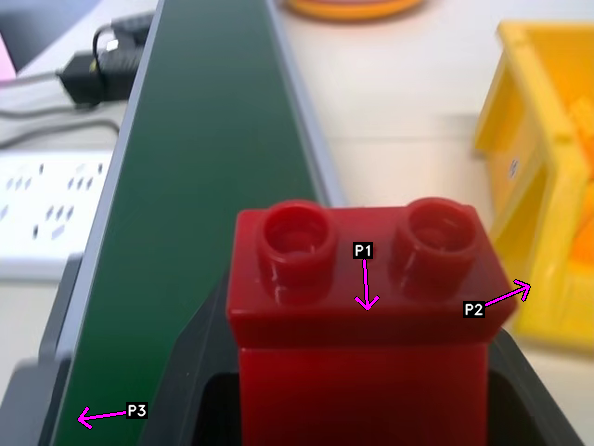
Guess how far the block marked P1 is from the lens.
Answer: about 5.4 centimeters
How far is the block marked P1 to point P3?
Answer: about 8.7 centimeters
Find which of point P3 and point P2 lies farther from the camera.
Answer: point P2
